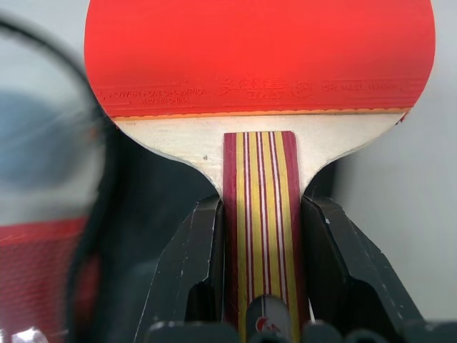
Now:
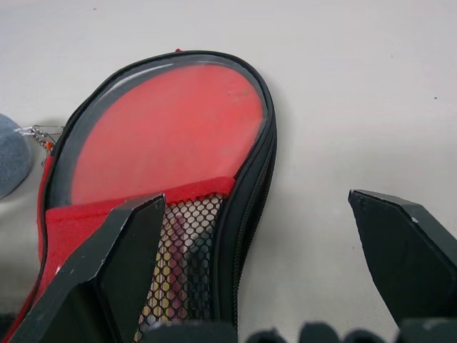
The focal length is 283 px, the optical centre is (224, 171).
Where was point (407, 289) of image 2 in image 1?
on the gripper
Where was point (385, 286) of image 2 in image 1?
on the gripper
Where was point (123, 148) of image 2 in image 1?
hidden
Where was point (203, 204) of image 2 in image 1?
moved
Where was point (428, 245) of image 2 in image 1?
on the gripper
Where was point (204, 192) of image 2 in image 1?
moved
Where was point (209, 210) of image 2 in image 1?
moved
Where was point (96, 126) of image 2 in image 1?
hidden
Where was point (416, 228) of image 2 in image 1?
on the gripper
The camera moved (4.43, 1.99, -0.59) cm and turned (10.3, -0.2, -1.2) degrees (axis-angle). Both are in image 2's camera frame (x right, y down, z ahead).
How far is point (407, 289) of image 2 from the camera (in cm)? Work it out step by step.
In image 1: it moves with the camera, so can't triangulate
Depth ≈ 7.2 cm
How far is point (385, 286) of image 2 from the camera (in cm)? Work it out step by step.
In image 1: it moves with the camera, so can't triangulate
Depth ≈ 8.1 cm
